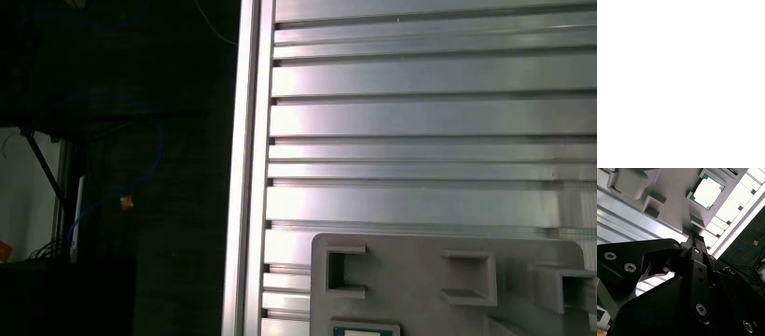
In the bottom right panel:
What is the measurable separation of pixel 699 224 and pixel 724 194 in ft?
0.267

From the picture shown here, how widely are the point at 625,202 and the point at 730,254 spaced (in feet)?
3.927

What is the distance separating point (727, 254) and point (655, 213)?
3.803ft

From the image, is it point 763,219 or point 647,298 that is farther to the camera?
point 763,219

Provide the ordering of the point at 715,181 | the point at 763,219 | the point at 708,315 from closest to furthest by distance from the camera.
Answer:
the point at 708,315 → the point at 715,181 → the point at 763,219

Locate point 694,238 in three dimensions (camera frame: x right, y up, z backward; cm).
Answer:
(1.6, 1.6, -16.9)

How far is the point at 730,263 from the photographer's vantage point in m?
1.388

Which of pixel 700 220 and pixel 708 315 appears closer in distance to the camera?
pixel 708 315

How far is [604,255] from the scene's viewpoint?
7.8 cm

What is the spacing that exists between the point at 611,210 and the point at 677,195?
0.496 ft

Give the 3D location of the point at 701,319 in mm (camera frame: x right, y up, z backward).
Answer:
(10, -31, -63)

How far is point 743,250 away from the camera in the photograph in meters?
1.301

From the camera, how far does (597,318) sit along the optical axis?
1258 mm

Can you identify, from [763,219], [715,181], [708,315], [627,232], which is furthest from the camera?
[763,219]

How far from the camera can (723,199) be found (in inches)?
11.21

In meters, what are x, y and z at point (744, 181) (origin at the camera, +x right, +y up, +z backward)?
(0.128, 0.141, -0.270)

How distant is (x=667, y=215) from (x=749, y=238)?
1135 mm

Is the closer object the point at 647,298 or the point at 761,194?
the point at 647,298

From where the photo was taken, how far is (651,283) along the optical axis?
1.424ft

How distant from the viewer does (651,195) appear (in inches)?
10.28

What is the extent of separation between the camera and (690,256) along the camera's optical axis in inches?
4.62

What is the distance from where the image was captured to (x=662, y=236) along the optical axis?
1.111 feet

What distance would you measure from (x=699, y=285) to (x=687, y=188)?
9.51 inches
